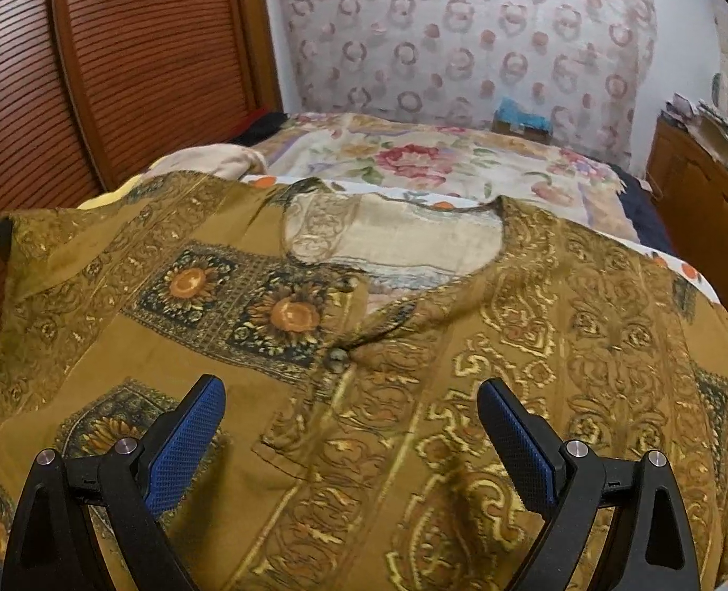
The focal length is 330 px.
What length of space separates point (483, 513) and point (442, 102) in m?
2.056

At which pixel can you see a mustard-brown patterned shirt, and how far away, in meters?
[561, 339], 0.166 meters

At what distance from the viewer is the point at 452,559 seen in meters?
0.097

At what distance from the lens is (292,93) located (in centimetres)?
193.5

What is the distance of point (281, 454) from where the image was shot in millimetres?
130

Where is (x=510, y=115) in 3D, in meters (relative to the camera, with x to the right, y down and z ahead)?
(0.837, -1.005, 1.496)

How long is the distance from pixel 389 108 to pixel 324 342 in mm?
2052

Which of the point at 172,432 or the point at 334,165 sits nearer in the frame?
the point at 172,432

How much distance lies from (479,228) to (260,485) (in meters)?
0.226

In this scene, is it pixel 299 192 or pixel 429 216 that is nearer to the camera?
pixel 429 216

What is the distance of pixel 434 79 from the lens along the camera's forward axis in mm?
1593

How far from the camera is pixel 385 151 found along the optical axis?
1.054m

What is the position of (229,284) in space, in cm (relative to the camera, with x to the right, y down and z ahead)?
(-9.5, -0.7, 21.7)

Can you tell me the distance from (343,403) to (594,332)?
0.513ft

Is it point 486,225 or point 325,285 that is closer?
point 325,285

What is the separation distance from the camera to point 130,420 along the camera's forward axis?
13.4cm

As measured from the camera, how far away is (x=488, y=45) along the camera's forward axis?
1.327 m

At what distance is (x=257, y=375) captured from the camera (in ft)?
0.530
